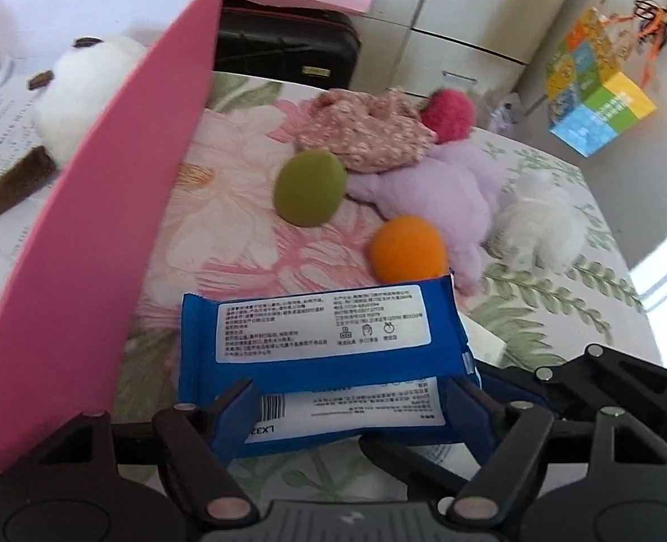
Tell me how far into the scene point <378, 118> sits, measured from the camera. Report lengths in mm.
The image puts point <378, 118> at a depth of 275 millimetres.
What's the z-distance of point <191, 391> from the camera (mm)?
In this image, the depth of point <191, 391> is roughly 151 millimetres.
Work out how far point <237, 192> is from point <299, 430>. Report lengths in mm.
The distance of point <237, 192> from point <299, 430> is about 154 millimetres.
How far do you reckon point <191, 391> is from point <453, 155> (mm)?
Point <191, 391> and point <453, 155> are 219 millimetres apart.
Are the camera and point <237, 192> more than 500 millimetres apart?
no
